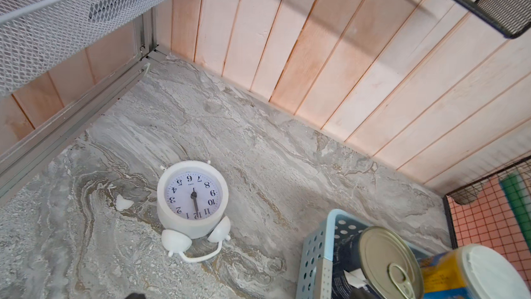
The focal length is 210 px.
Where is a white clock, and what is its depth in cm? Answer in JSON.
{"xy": [192, 186], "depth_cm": 27.7}
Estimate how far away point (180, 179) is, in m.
0.277
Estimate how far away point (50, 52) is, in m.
0.170
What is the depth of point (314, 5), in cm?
35.0
